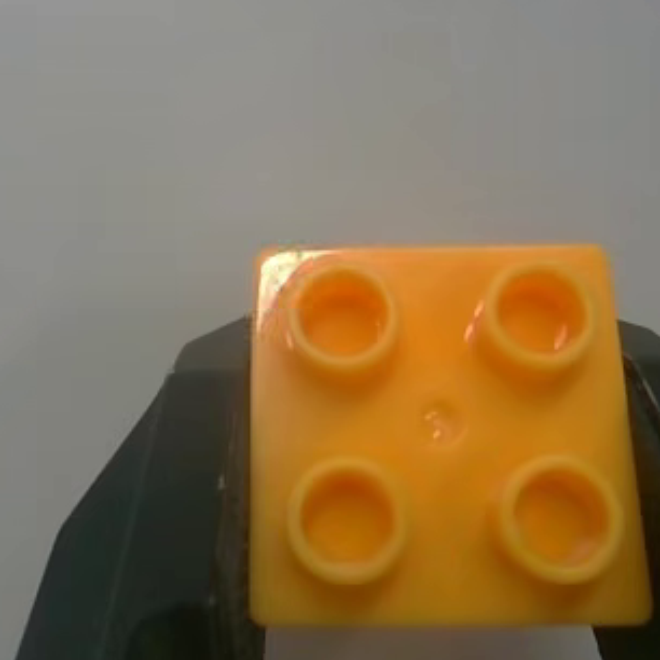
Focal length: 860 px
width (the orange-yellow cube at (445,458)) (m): 0.03
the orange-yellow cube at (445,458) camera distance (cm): 7
